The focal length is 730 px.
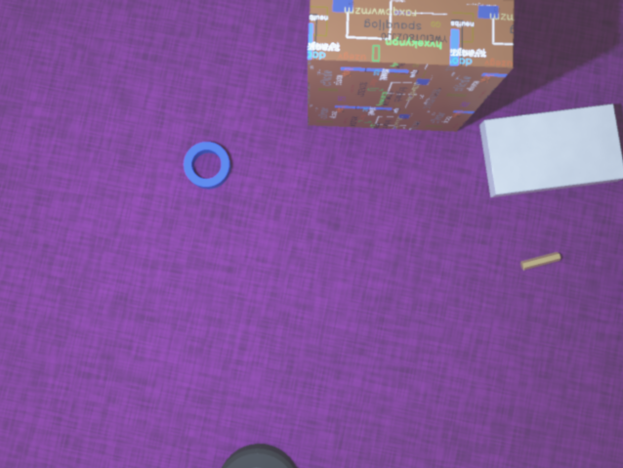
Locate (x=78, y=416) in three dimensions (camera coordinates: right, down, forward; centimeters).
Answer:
(-24.6, 19.3, 76.7)

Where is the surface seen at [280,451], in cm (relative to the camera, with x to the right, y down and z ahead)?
(-3.2, 22.5, 75.1)

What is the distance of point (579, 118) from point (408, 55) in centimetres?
28.8

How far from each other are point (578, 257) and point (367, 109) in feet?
0.933

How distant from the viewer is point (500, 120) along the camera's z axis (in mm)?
776

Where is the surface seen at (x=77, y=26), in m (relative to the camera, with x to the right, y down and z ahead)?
(-0.260, -0.230, 0.807)

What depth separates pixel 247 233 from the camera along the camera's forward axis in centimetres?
78.7

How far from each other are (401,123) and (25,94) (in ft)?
1.356

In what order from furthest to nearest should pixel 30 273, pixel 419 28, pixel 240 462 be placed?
pixel 30 273, pixel 240 462, pixel 419 28

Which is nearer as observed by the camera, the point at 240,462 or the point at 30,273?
the point at 240,462

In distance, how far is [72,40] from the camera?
31.71 inches

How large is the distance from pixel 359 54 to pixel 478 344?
35.7 cm

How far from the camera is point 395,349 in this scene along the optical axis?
2.546 ft

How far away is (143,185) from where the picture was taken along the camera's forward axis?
79.1cm

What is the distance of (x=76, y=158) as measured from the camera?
793 mm

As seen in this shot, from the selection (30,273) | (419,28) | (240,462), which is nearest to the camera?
(419,28)

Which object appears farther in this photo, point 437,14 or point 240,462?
point 240,462

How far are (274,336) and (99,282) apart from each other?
198 mm

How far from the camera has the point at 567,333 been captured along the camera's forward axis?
779 millimetres

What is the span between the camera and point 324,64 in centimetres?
59.2

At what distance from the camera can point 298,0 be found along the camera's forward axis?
811mm

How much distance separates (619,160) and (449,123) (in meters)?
0.187
